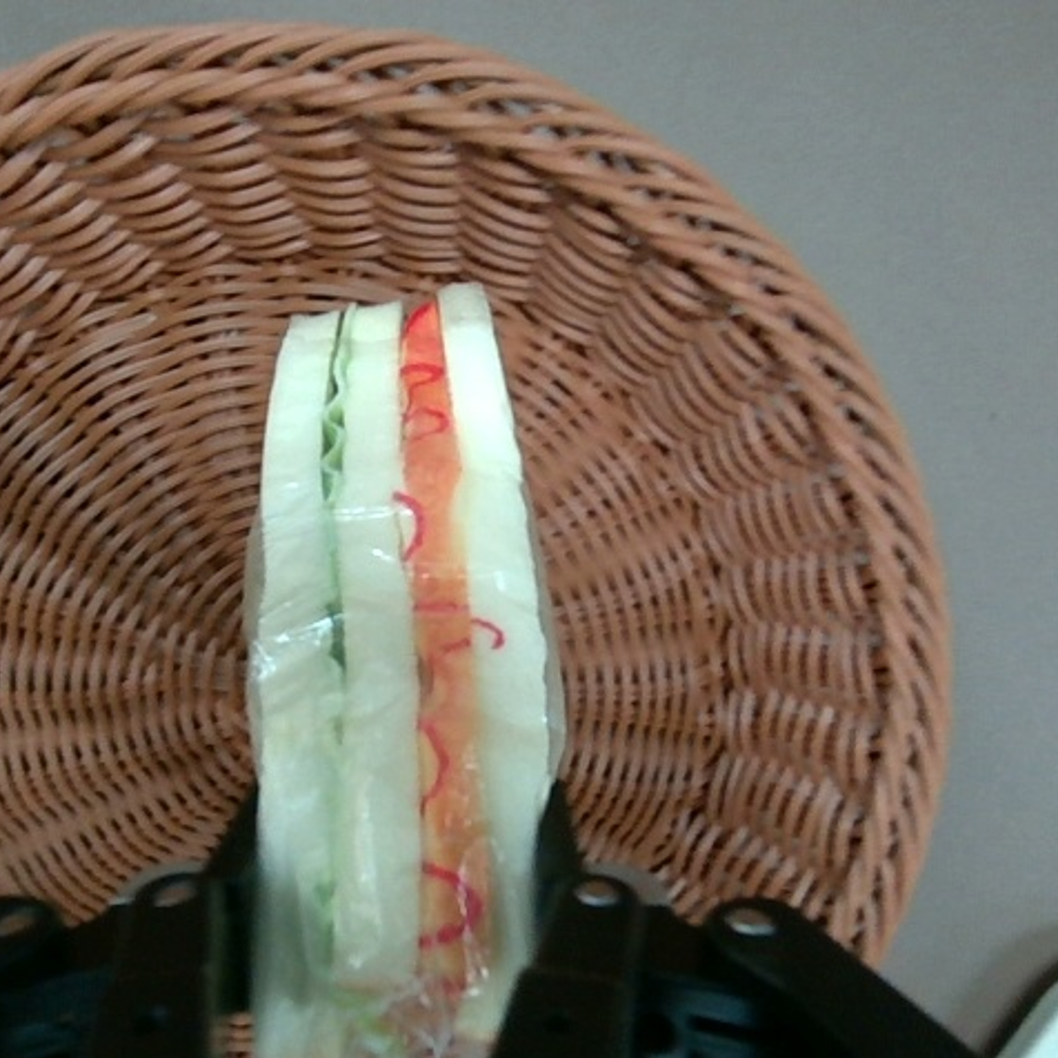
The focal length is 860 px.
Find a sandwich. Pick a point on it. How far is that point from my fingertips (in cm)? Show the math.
Where the fingertips would meet: at (413, 821), depth: about 16.3 cm
Sandwich: at (405, 599), depth: about 14.6 cm
Forward = object depth - fingertip depth = 14.6 - 16.3 = -1.7 cm
Right of the fingertips: about 0.0 cm
Down from the fingertips: about -4.3 cm
Total distance = sqrt(forward^2 + right^2 + down^2) = sqrt((-1.7)^2 + 0.0^2 + (-4.3)^2) = 4.6 cm
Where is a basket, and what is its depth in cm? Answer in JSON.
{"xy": [30, 556], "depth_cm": 22.3}
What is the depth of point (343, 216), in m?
0.201
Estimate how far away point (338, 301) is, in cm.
21.6
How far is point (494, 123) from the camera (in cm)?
17.0
